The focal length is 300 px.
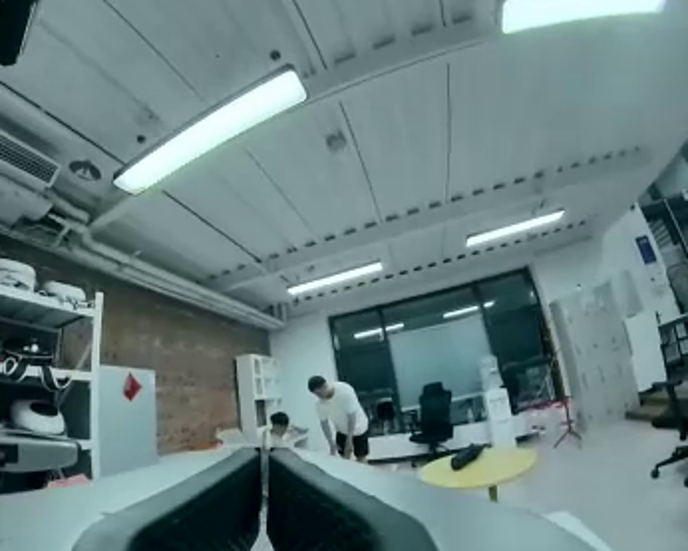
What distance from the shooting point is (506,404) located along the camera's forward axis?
12.918 feet

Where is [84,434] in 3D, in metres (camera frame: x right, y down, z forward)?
(-1.604, 1.025, 1.299)

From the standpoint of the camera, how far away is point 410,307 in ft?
17.384

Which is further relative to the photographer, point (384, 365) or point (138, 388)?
point (384, 365)

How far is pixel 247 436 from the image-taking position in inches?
143.64

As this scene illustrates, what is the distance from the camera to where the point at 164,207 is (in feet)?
7.724

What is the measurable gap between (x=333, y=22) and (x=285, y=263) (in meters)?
2.628

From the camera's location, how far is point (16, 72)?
2.887 ft

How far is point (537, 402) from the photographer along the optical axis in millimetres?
4250

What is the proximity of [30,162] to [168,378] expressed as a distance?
8.160 feet

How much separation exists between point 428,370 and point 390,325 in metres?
0.986

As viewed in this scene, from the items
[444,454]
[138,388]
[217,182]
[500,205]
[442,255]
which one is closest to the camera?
[138,388]

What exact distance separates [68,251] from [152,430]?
5.397 feet

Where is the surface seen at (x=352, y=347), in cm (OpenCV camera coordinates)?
(18.1, 124.4, 526.6)

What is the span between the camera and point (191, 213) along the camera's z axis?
2550 millimetres

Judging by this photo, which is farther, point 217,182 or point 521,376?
point 521,376

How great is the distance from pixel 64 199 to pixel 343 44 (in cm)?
242.5

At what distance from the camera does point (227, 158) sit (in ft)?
6.854

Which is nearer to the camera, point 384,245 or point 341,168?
point 341,168

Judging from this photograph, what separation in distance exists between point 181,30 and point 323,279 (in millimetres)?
2936

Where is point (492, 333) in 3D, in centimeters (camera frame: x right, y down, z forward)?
(240.5, 88.0, 480.5)

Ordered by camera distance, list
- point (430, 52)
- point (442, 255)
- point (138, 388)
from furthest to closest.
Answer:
point (442, 255) → point (138, 388) → point (430, 52)

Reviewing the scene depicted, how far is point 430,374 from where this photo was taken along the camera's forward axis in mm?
4874
